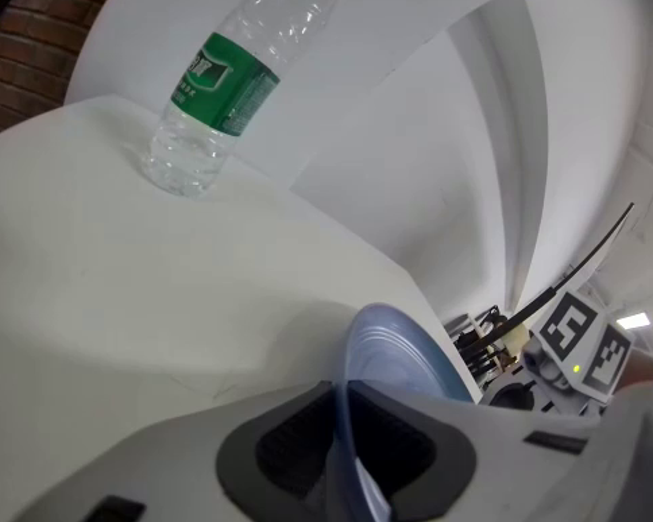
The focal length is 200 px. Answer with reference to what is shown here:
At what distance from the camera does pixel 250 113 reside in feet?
0.468

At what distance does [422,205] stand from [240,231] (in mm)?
655

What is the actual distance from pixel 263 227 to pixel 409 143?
49.9 cm

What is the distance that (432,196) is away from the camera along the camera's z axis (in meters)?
0.653

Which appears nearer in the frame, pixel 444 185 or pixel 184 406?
pixel 184 406

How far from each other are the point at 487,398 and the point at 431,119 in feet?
2.103

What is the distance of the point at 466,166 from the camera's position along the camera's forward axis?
61.1cm

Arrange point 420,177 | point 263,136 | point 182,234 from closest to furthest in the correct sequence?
point 182,234 < point 263,136 < point 420,177

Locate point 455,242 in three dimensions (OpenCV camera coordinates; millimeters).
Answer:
(589, -98, 849)

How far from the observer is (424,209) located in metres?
0.682

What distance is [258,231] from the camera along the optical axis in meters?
0.221

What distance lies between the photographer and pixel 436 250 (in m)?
0.843

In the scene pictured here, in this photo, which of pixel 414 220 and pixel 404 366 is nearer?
pixel 404 366

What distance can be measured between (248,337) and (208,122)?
156 millimetres

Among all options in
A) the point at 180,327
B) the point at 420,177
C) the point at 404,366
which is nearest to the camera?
the point at 180,327

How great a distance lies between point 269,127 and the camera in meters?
0.312

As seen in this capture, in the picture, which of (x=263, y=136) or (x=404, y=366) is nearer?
(x=404, y=366)

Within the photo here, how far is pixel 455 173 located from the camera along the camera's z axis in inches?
24.29

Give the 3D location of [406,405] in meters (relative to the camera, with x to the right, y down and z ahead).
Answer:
(0.035, 0.061, 0.071)

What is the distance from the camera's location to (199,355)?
8.7 cm

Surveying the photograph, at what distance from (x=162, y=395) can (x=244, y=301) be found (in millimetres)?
83

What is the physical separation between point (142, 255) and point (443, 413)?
0.573ft

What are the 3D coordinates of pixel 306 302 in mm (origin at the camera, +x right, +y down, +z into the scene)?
(-19, 40, 190)
